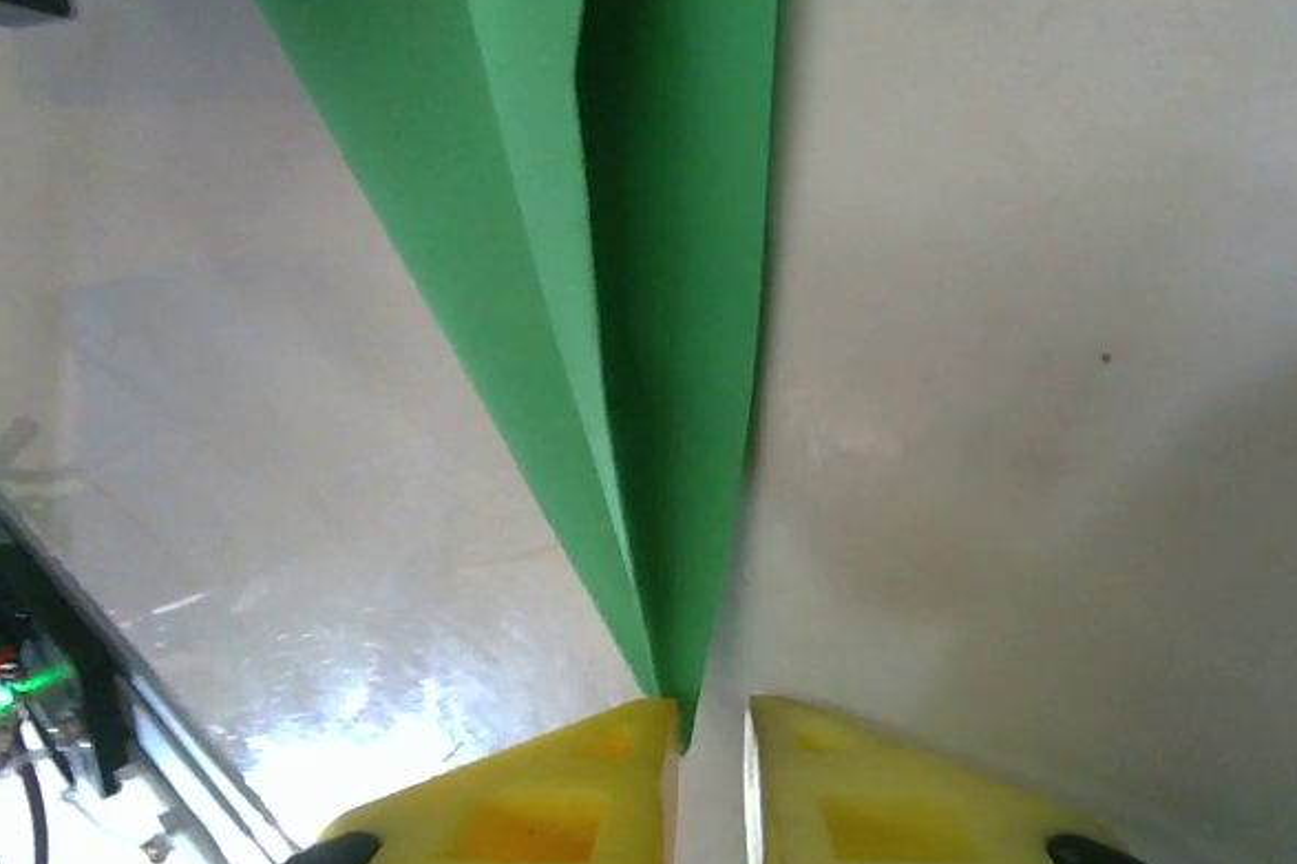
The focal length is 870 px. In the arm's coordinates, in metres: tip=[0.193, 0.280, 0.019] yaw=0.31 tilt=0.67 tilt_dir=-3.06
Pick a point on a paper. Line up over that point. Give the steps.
Paper: at (639, 233)
Where the gripper would land: (752, 707)
Offset right in the image ≈ -0.009 m
Offset up in the image ≈ 0.053 m
Image right, in the arm's axes = (cos(yaw), sin(yaw)) = (cos(0.31), sin(0.31)) = (0.952, 0.305)
Image up, in the arm's axes = (-sin(yaw), cos(yaw)) = (-0.305, 0.952)
Move = offset right * image right + offset up * image up = -0.009 * (0.952, 0.305) + 0.053 * (-0.305, 0.952) = (-0.025, 0.048) m
Goal = tip + move = (0.193, 0.280) + (-0.025, 0.048) = (0.168, 0.328) m
Distance to move = sqrt((-0.025)^2 + 0.048^2) = 0.054 m
Already lined up (within 0.02 m)? 0.054 >= 0.02, so no
